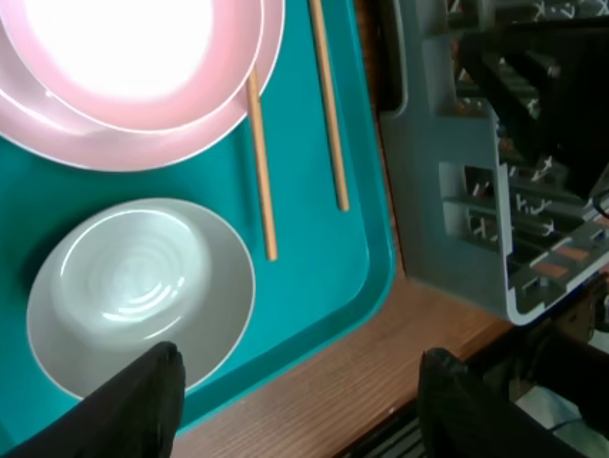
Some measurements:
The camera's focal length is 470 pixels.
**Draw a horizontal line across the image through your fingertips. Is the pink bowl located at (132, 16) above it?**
yes

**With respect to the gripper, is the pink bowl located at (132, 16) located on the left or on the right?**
left

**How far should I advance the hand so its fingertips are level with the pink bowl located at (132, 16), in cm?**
19.8 centimeters

